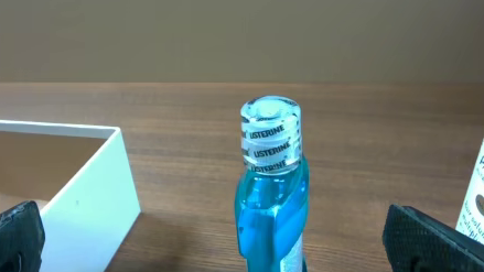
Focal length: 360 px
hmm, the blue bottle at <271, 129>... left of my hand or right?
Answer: Right.
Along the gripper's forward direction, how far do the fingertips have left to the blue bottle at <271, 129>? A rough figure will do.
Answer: About 8 cm.
